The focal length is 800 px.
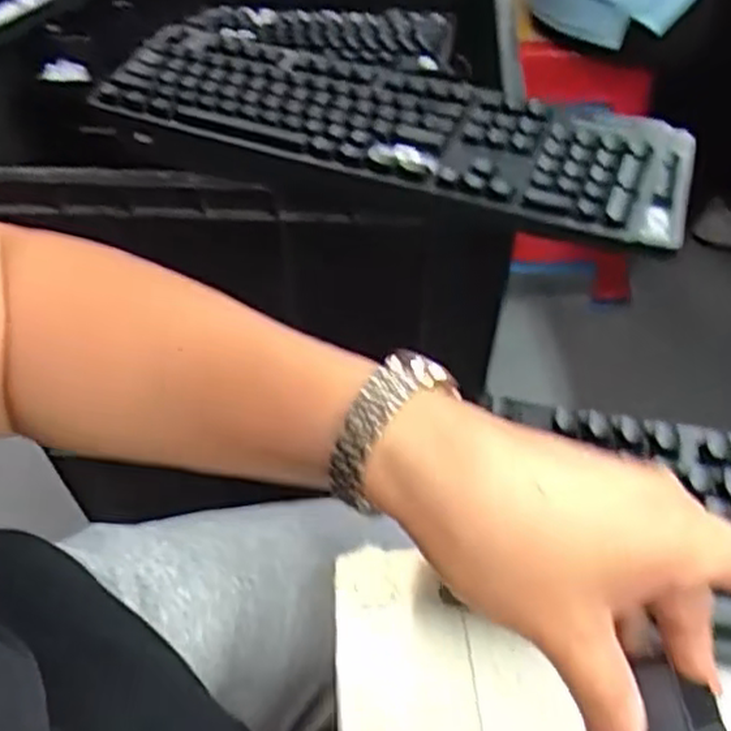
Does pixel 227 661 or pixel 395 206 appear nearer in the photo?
pixel 227 661

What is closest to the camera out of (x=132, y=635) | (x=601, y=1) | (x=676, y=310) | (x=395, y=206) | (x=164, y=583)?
(x=132, y=635)

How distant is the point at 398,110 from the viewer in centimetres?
62.7

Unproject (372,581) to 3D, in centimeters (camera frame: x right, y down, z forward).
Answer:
(0.4, 12.3, 44.9)

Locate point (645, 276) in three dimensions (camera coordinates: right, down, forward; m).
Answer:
(0.635, -0.200, 1.809)

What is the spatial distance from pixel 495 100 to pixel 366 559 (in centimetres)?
38.0

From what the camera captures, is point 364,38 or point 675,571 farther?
point 364,38

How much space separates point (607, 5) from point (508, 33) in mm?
301

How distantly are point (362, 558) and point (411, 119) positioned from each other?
1.146 feet

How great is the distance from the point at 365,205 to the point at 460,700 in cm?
37.6

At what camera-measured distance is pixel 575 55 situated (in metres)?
1.242

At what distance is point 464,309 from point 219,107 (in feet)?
0.840

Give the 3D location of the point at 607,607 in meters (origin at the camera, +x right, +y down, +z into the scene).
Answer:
(0.076, 0.076, 0.249)

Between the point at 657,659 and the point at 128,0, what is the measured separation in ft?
2.853

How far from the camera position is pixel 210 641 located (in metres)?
0.510

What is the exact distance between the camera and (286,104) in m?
0.638

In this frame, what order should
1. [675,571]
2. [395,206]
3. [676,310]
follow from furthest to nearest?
[676,310] → [395,206] → [675,571]

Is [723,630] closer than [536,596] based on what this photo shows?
No

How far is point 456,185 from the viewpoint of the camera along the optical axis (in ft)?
1.904

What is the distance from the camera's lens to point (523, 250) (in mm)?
1415

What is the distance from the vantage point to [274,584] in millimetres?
546

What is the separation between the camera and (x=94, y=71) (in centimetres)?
86.0

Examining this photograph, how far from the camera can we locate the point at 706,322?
188.3 centimetres
